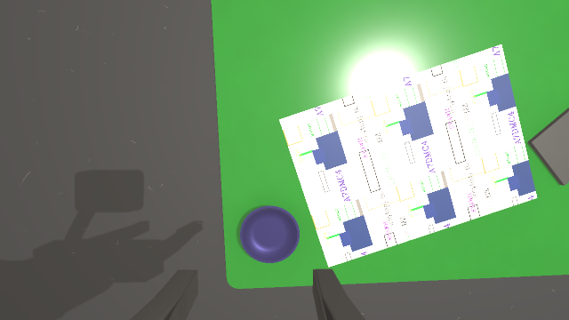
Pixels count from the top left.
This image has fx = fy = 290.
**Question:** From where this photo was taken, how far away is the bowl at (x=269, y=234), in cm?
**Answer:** about 38.5 centimeters

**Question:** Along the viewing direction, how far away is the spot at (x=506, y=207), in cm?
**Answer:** about 39.4 centimeters

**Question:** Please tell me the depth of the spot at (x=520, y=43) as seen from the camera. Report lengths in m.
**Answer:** about 0.369 meters

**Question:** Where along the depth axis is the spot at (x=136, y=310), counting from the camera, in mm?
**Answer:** about 398 millimeters

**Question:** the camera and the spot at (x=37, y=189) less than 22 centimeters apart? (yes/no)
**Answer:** no

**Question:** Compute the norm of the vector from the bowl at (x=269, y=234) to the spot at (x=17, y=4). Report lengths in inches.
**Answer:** about 16.3 inches

